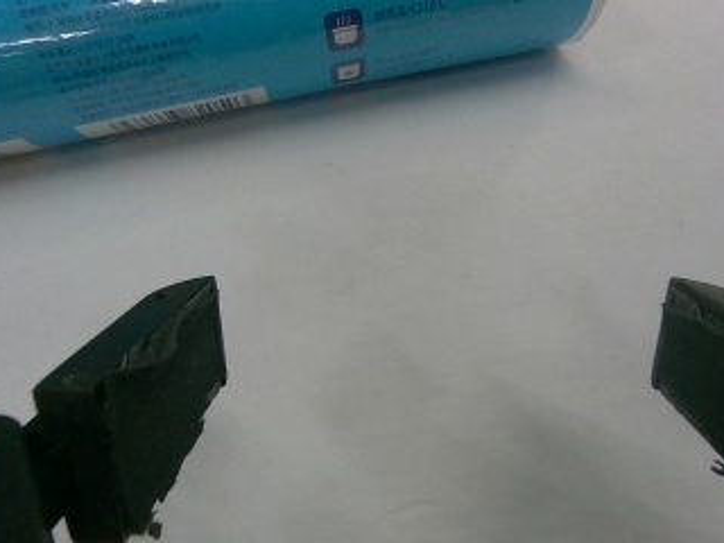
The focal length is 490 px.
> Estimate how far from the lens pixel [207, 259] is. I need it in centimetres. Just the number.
15.1
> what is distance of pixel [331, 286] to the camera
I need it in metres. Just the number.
0.144
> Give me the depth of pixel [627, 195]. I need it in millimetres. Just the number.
157
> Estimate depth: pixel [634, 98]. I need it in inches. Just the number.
7.2
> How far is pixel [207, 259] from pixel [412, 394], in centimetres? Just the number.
7.3
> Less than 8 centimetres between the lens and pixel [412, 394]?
no
